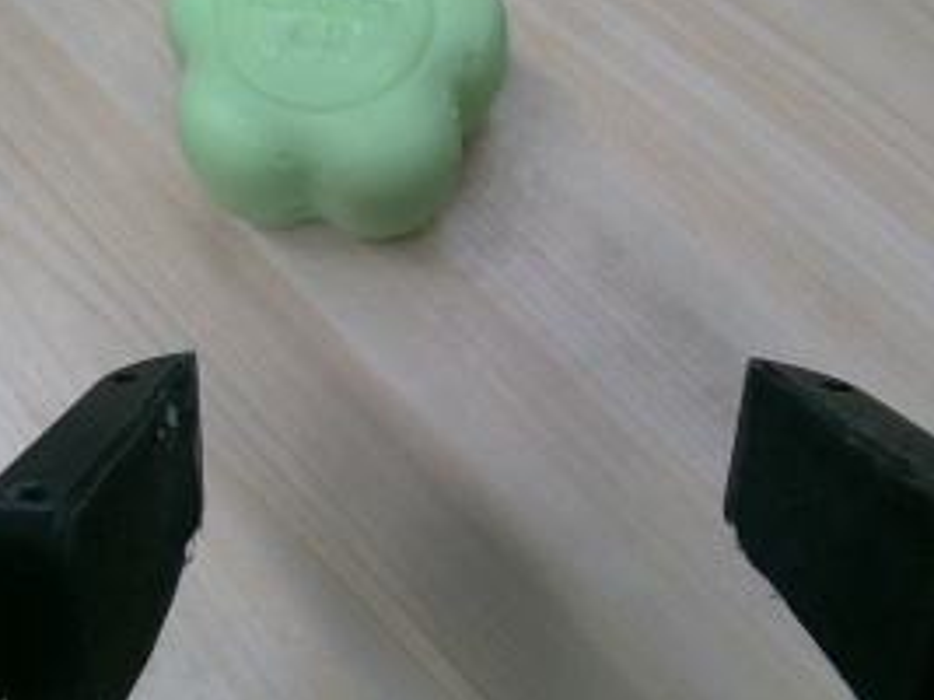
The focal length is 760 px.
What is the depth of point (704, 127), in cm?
16.5
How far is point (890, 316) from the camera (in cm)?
15.9
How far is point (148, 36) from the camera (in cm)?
17.2
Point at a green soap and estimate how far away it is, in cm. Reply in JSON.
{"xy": [337, 26], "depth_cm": 13.2}
